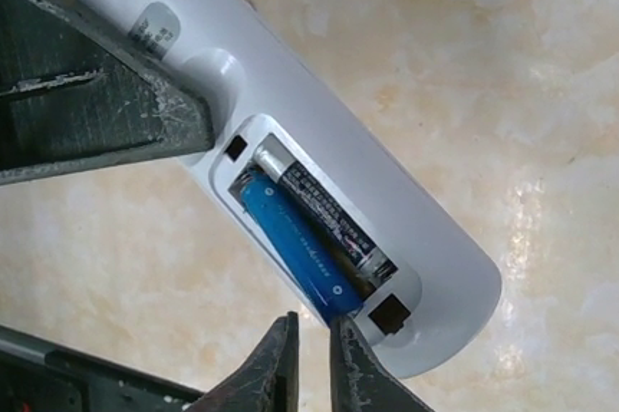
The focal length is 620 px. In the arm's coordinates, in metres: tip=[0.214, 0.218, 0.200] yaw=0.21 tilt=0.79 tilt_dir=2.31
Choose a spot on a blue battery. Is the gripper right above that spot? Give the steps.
Blue battery: pixel (306, 259)
Where the gripper would land: (490, 213)
Offset right in the image ≈ -0.003 m
Offset up in the image ≈ 0.016 m (measured parallel to the ground, though from here the point appears below the landing spot)
Image right, in the arm's axes = (cos(yaw), sin(yaw)) = (cos(0.21), sin(0.21)) = (0.978, 0.208)
Image up, in the arm's axes = (-sin(yaw), cos(yaw)) = (-0.208, 0.978)
Move = offset right × image right + offset up × image up = -0.003 × (0.978, 0.208) + 0.016 × (-0.208, 0.978) = (-0.006, 0.015) m
New position = tip + move = (0.214, 0.218) + (-0.006, 0.015) = (0.208, 0.233) m
Distance to move = √((-0.006)² + 0.015²) = 0.016 m
Lined up (within 0.02 m)? 0.016 < 0.02, so yes
